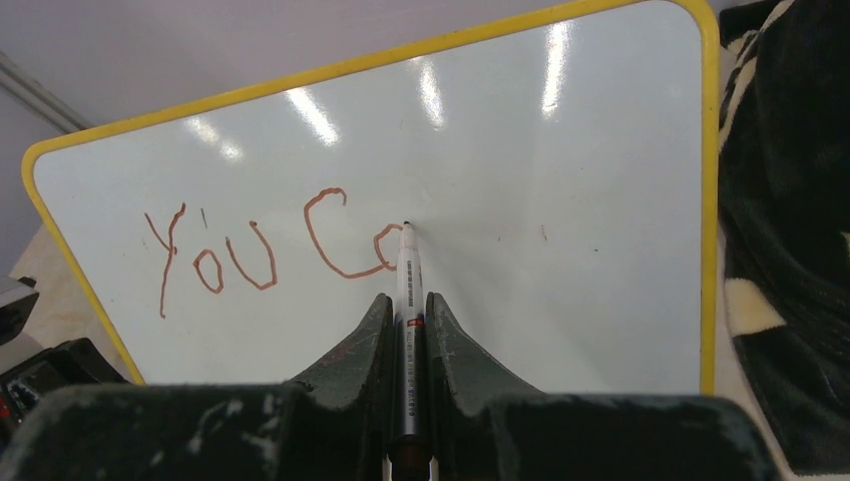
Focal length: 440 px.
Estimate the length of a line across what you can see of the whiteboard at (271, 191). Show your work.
True size ≈ 34.9 cm
Edge pixels: (30, 189), (710, 197)
Apparent size = √((710 - 30)² + (197 - 189)²) = 680 px
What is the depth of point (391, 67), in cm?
18.8
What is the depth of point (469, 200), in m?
0.207
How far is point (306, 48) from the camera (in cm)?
55.2
